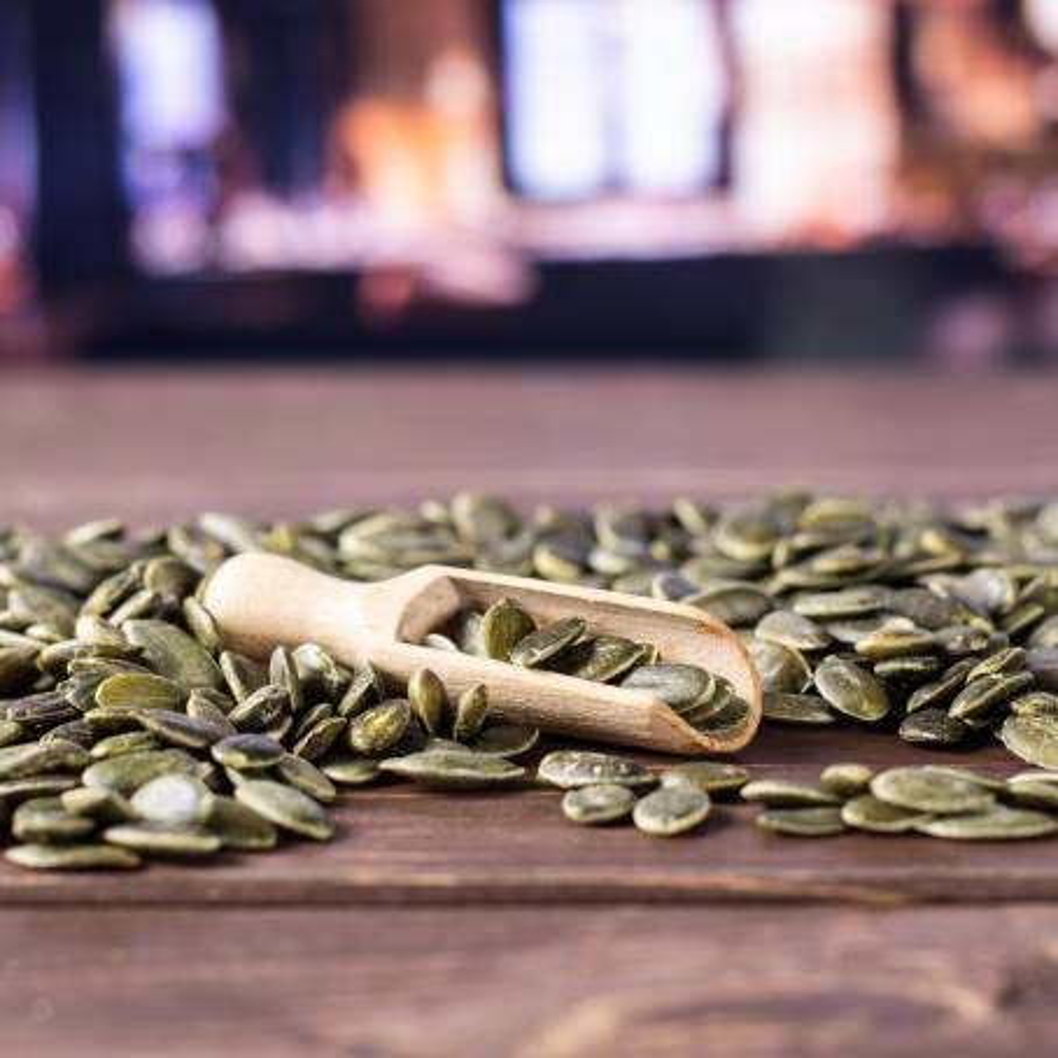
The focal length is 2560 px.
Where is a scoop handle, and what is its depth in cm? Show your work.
Position in the image: (285, 607)
Opposite edges: (206, 590), (369, 628)
Size in pixels = √((369 − 206)² + (628 − 590)²) = 167 px
Actual size ≈ 2.0 cm
Distance = focal length × actual size ÷ size in pixels = 2560 × 2.0 ÷ 167 = 30.7 cm
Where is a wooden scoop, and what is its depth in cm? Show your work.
Position in the image: (516, 690)
Opposite edges: (208, 588), (758, 695)
Size in pixels = √((758 − 208)² + (695 − 588)²) = 560 px
Actual size ≈ 6.4 cm
Distance = focal length × actual size ÷ size in pixels = 2560 × 6.4 ÷ 560 = 29.3 cm
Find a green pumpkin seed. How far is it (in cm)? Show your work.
Position in the image: (453, 770)
Opposite edges: (381, 765), (523, 774)
Size in pixels = √((523 − 381)² + (774 − 765)²) = 142 px
Actual size ≈ 1.5 cm
Distance = focal length × actual size ÷ size in pixels = 2560 × 1.5 ÷ 142 = 27.0 cm
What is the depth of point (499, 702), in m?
0.281
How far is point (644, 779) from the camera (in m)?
0.266
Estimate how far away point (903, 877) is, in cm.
24.5
